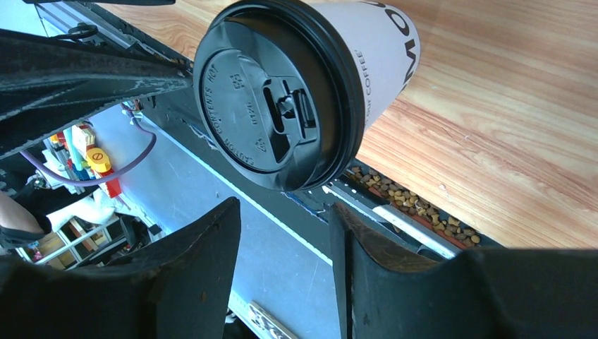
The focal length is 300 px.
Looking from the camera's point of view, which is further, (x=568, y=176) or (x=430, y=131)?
(x=430, y=131)

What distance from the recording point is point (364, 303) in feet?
0.23

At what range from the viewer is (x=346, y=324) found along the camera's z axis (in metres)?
0.09

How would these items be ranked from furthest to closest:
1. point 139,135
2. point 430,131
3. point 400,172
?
point 139,135, point 400,172, point 430,131

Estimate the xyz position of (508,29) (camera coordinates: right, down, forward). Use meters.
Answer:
(0.113, -0.074, 0.160)

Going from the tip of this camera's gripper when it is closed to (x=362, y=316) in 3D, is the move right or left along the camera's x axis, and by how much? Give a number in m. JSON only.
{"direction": "right", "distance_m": 0.022}

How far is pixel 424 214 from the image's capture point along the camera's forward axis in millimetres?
271

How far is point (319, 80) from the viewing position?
11.0 centimetres

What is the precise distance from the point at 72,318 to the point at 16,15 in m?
0.82

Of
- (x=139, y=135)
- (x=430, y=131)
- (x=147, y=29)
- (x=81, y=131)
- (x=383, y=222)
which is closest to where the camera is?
(x=430, y=131)

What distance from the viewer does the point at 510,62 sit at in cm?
16.6

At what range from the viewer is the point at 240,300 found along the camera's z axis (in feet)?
2.18

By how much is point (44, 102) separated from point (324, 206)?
0.872 ft

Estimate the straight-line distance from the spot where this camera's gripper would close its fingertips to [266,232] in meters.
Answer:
0.30

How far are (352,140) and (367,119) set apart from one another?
23 millimetres

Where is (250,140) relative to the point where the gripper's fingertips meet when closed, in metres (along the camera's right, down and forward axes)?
(-0.016, -0.031, -0.004)

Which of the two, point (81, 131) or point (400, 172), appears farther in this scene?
point (81, 131)

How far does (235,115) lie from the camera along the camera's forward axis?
14.4 cm

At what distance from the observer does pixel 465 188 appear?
0.715ft

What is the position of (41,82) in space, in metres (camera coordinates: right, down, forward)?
(-0.071, -0.024, 0.084)

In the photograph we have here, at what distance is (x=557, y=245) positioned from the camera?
19.7 centimetres

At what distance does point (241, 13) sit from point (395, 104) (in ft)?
0.46

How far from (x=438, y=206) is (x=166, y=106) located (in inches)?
15.35

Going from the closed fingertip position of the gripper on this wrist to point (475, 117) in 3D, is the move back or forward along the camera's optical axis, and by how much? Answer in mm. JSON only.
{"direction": "forward", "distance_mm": 42}

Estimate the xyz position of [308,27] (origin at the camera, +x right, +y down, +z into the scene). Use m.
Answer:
(0.005, -0.050, 0.109)

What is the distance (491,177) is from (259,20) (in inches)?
7.15
